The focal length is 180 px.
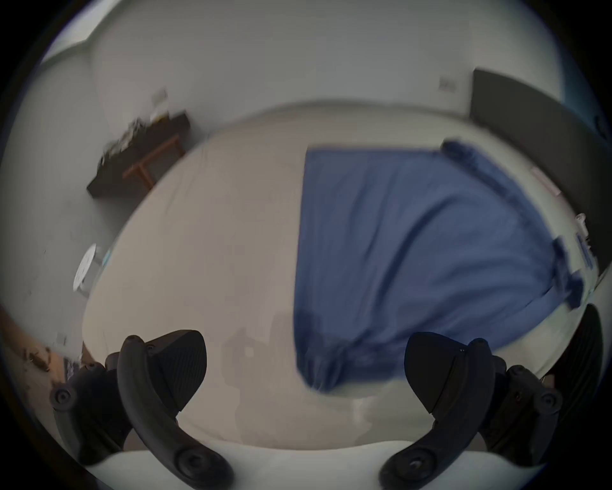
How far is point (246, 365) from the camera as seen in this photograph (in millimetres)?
144

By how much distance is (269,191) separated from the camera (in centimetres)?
30.3

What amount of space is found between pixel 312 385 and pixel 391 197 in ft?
0.85

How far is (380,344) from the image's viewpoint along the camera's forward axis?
138 millimetres

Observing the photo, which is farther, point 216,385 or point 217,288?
point 217,288

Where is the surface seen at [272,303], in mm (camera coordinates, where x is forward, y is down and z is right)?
(181, 61, -35)

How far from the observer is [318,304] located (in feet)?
0.56

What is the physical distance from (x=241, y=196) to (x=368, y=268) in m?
0.25

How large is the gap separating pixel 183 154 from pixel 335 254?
1293 mm

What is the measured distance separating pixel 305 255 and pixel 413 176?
0.823 ft

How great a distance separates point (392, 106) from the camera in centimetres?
66.7

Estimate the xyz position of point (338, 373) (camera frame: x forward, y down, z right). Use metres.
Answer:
(0.129, 0.109, 0.027)

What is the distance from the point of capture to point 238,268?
0.702 ft

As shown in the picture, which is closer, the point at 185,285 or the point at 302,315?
the point at 302,315

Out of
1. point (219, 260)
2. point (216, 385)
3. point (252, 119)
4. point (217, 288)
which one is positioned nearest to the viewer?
point (216, 385)

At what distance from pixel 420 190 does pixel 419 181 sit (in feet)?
0.10

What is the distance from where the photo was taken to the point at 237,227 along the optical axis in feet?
0.85

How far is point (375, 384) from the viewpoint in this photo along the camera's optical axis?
0.12 meters

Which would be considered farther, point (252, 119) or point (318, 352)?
point (252, 119)

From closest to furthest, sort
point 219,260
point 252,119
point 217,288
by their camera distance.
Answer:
point 217,288, point 219,260, point 252,119

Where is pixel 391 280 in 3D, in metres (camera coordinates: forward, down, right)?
(0.174, 0.036, 0.088)

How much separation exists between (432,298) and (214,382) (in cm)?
23.9

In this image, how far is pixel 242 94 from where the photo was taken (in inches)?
35.77
